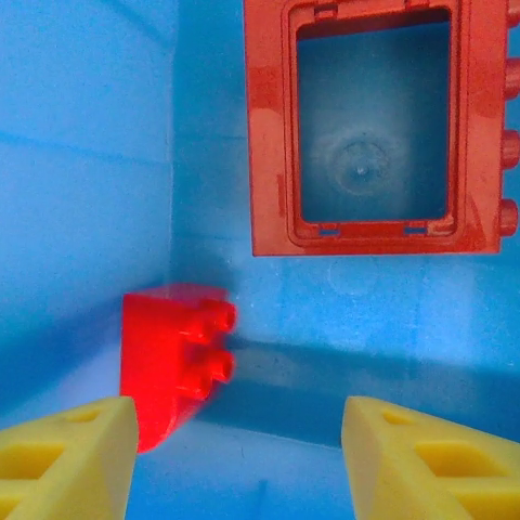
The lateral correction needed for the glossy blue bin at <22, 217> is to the left.
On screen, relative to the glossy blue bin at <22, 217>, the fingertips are lower.
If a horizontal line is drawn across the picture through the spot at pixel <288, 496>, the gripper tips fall above it.
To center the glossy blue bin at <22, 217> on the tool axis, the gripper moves 0.042m left and 0.044m up.
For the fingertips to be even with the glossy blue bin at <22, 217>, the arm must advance 0.008m.
